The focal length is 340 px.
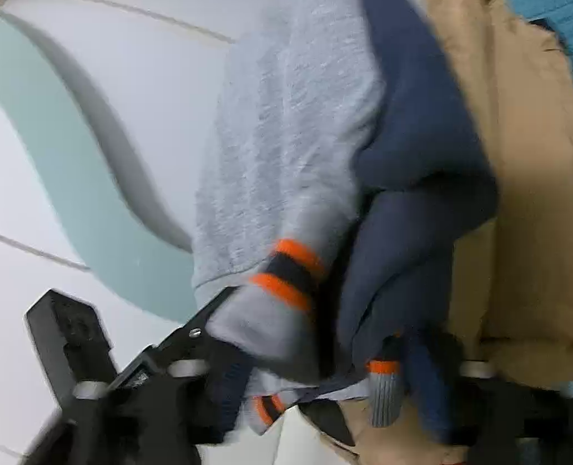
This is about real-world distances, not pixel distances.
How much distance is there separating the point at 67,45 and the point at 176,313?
1.399 ft

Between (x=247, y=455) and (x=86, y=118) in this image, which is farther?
(x=247, y=455)

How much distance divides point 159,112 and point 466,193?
0.448m

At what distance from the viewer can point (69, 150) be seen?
1.210 ft

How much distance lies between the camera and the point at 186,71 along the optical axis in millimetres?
442

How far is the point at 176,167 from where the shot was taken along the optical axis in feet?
1.486

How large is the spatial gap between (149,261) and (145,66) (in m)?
0.272

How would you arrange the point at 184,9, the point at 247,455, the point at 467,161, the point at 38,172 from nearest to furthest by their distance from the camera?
the point at 467,161 → the point at 38,172 → the point at 184,9 → the point at 247,455

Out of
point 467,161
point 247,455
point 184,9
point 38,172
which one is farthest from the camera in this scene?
point 247,455

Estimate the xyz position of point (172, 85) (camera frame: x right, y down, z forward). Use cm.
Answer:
(-16.7, -20.5, 43.8)

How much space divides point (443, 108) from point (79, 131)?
1.446 feet

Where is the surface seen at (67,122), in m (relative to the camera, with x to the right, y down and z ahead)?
(-0.291, -0.137, 0.364)

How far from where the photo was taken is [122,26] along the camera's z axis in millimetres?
399

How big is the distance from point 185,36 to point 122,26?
102mm

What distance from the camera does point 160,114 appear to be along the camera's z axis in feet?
1.434

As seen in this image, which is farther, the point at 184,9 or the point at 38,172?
the point at 184,9

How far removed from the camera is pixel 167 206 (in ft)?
1.490

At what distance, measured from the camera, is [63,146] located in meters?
0.365

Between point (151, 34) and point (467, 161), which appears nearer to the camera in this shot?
point (467, 161)

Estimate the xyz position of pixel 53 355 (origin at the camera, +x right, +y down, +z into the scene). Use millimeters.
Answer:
(-152, 79, 172)

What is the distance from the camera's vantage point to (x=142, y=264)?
0.426 metres

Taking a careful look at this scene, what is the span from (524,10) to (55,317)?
1.443 ft

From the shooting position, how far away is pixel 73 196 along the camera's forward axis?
0.377 meters
